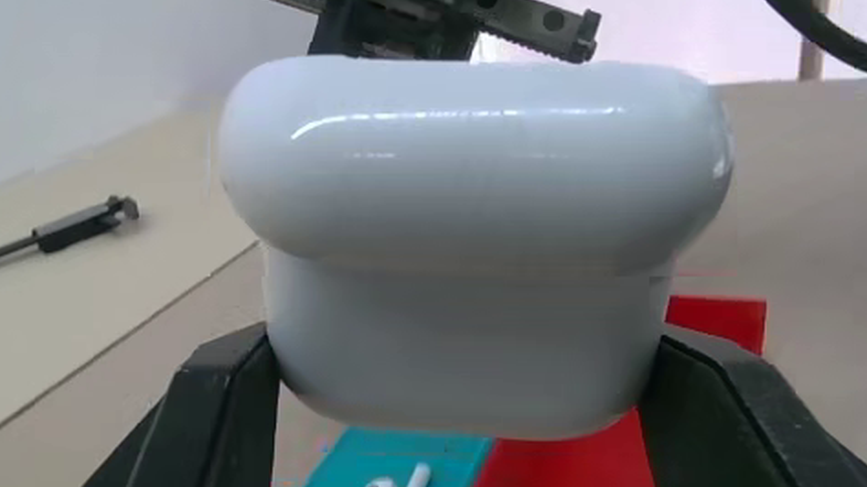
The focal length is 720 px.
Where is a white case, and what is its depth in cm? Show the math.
Position in the image: (472, 227)
Endpoints: (266, 243), (678, 253)
Size in the image = sqrt((678 - 266)**2 + (253 - 243)**2) = 412 px
Actual size ~ 4.2 cm
Depth = focal length * actual size / size in the image = 720 * 4.2 / 412 = 7.3 cm
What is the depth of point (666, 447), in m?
0.089
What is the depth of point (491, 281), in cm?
8.2
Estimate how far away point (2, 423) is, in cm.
32.4
